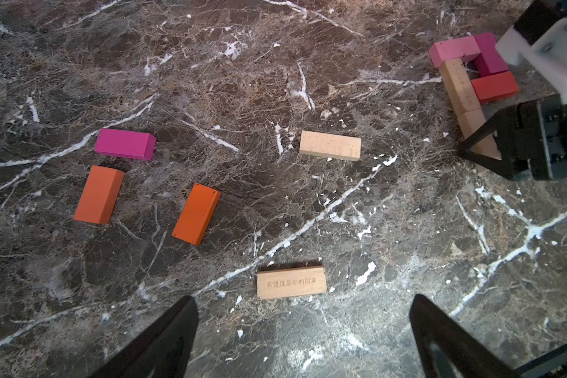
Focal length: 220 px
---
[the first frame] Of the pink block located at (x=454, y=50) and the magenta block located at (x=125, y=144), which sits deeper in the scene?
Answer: pink block
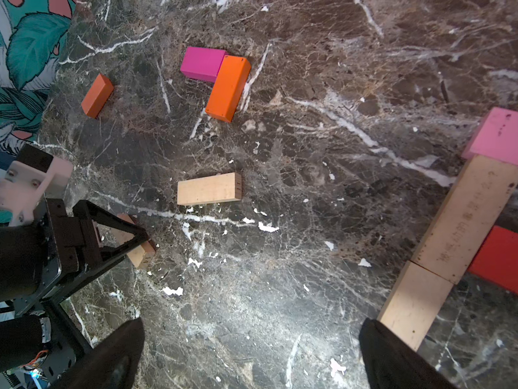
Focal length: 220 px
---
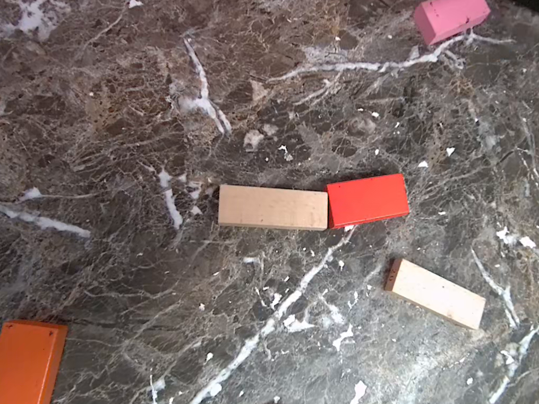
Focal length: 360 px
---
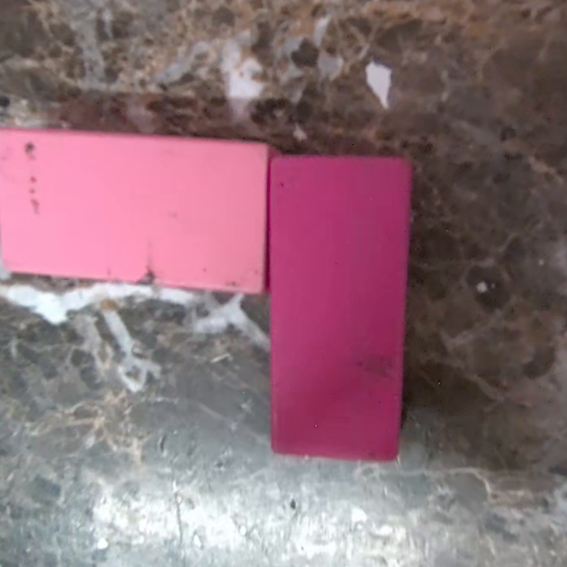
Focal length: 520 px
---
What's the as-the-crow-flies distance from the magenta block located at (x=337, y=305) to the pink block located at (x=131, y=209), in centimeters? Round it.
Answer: 5
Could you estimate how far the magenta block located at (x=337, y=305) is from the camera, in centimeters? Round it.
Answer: 11
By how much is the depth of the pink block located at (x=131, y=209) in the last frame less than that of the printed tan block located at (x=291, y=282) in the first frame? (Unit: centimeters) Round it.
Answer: 13
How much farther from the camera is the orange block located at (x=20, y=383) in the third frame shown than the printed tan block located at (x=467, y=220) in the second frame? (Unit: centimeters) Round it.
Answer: 6
